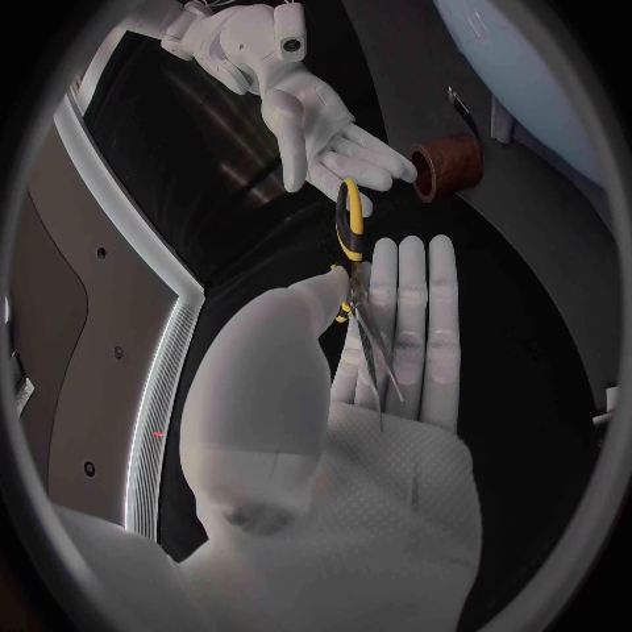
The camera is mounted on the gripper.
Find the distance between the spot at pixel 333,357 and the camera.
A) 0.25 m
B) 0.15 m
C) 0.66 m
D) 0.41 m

C)

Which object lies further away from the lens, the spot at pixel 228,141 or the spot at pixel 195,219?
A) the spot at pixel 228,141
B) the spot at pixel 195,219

B)

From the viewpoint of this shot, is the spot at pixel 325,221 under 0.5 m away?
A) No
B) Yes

A)

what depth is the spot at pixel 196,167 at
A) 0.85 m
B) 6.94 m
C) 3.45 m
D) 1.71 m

A)

